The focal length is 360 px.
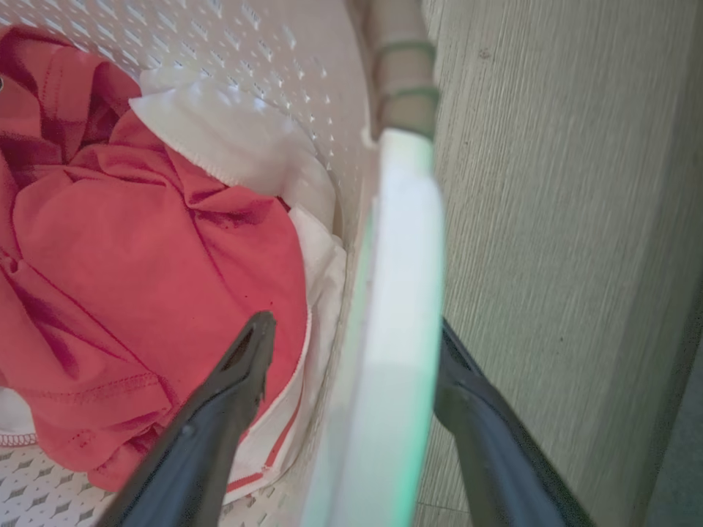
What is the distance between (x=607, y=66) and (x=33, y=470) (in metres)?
0.391

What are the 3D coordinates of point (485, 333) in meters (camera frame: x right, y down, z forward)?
(0.081, 0.043, 0.222)

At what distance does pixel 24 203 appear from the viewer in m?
0.155

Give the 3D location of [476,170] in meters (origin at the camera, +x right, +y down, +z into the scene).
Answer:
(0.076, -0.057, 0.222)

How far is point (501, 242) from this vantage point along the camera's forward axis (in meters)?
0.221

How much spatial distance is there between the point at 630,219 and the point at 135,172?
27.3cm

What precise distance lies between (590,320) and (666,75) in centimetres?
15.3

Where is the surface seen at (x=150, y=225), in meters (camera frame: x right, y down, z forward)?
(-0.092, -0.018, 0.162)

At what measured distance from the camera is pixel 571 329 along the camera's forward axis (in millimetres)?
218

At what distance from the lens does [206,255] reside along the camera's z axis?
0.164m

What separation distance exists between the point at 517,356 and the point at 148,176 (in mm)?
226

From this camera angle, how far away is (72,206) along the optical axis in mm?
156

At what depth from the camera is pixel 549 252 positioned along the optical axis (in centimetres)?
21.8

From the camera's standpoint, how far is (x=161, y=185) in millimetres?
167

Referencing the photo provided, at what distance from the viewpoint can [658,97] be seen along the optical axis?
0.211m

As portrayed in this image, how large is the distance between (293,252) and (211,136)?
0.204ft

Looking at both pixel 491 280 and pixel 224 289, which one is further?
pixel 491 280

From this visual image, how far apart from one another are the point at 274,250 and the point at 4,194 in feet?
0.417

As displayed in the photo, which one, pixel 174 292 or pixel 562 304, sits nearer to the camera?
pixel 174 292

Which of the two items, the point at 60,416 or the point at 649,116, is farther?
the point at 649,116

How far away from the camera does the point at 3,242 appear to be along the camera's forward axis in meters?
0.156
